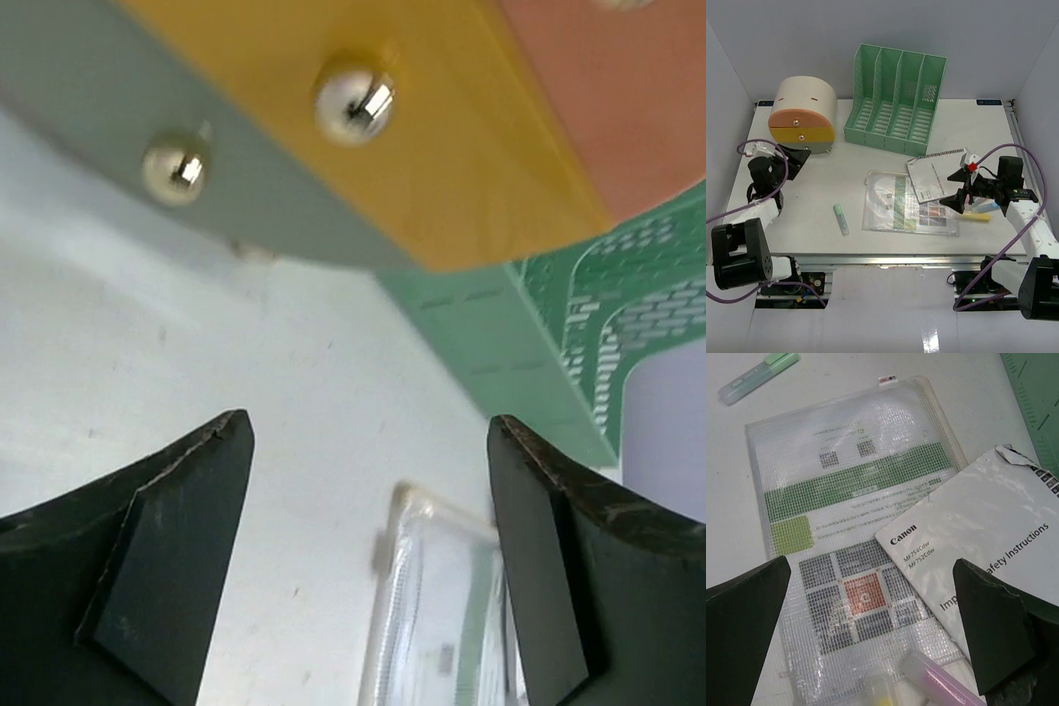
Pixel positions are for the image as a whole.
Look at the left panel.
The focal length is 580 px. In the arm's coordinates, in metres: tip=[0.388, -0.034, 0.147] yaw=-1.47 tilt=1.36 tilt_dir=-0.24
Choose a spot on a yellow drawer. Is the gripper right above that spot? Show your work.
Yellow drawer: pixel (371, 119)
Where the gripper would land: (83, 457)
Gap right in the picture ≈ -0.016 m (measured parallel to the ground, though from here the point appears right of the landing spot)
Gap up in the picture ≈ 0.077 m
Picture right, in the arm's axes = (cos(yaw), sin(yaw)) = (cos(-1.47), sin(-1.47)) = (0.101, -0.995)
Picture up, in the arm's axes = (-sin(yaw), cos(yaw)) = (0.995, 0.101)
Move = gap right × picture right + gap up × picture up = -0.016 × (0.101, -0.995) + 0.077 × (0.995, 0.101) = (0.075, 0.024) m
New position = tip + move = (0.388, -0.034) + (0.075, 0.024) = (0.463, -0.010) m
Length of the move = √(0.075² + 0.024²) = 0.079 m
Lined up (within 0.02 m)? 0.079 ≥ 0.02, so no
